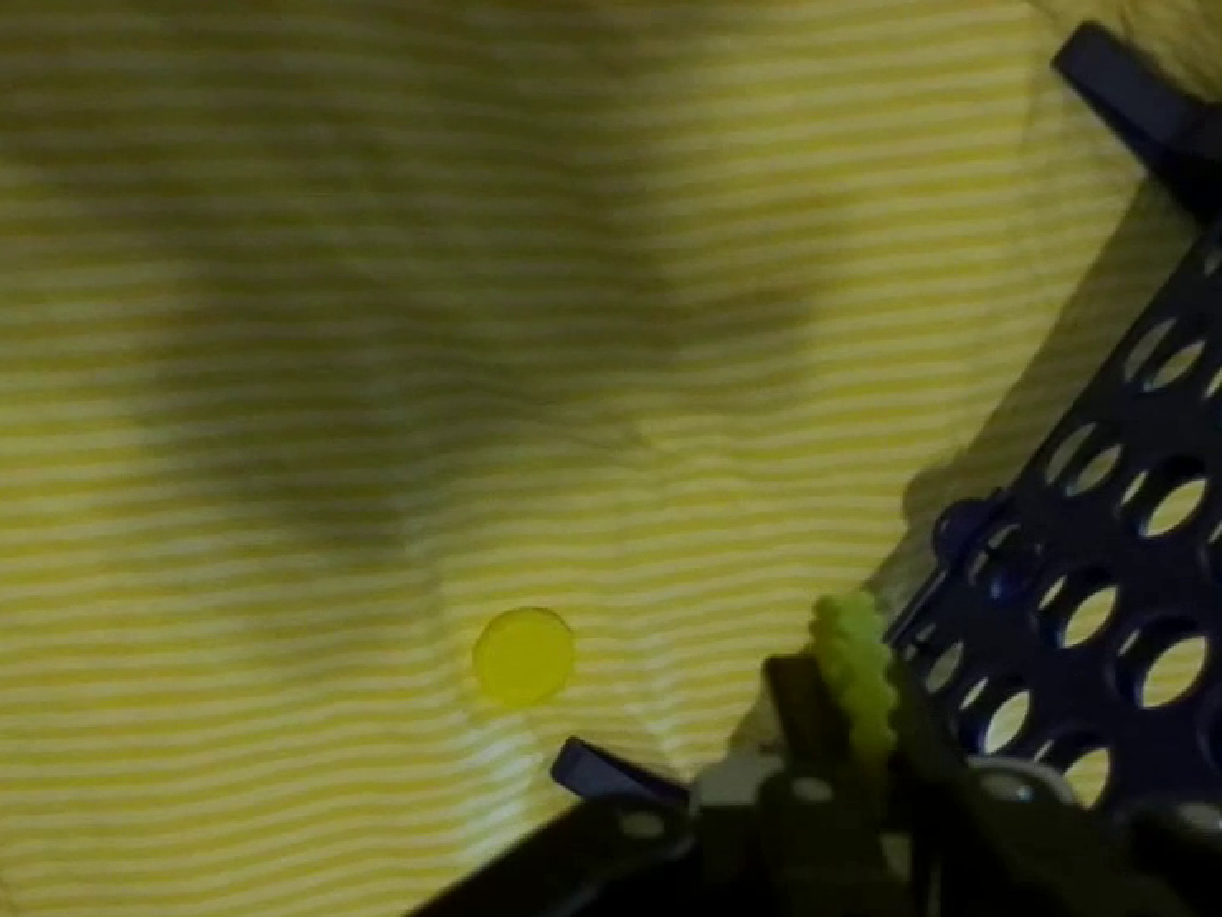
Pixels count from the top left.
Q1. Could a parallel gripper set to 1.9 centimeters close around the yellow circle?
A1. nope

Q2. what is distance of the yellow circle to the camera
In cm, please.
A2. about 37.0 centimeters

